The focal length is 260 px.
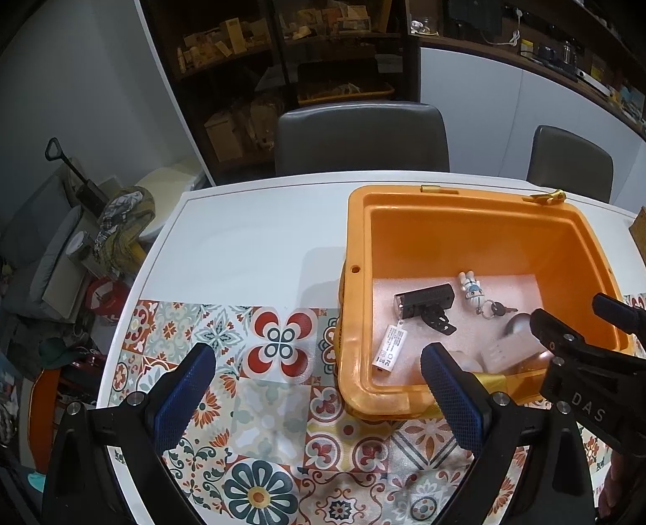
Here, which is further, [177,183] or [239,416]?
[177,183]

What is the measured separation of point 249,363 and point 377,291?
0.186 m

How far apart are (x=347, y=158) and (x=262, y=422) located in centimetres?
50.5

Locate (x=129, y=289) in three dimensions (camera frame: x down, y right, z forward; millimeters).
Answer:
(152, -1175, 1234)

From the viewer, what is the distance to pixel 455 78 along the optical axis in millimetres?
574

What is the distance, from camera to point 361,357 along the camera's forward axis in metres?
0.147

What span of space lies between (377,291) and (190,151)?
4.669 feet

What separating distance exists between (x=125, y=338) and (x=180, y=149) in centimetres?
128.7

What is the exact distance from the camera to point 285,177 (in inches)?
20.38

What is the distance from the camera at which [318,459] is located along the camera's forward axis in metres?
0.218

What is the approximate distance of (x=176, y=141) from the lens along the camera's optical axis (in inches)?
46.63

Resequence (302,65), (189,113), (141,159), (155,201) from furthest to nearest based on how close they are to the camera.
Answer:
(141,159) → (155,201) → (302,65) → (189,113)

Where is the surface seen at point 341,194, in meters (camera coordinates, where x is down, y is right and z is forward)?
(-0.125, 0.035, 0.459)

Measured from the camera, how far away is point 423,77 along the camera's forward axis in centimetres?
59.4

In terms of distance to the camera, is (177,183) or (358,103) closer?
(358,103)

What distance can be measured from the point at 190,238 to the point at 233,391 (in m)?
0.312

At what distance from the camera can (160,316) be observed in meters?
0.355

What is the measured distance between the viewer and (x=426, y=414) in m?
0.121

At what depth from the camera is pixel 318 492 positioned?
0.636 feet

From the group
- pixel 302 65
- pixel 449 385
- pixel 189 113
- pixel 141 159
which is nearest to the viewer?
pixel 449 385

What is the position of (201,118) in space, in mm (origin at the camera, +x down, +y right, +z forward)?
(-606, -503, 864)

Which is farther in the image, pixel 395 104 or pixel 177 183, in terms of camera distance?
pixel 177 183

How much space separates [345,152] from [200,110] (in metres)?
0.759
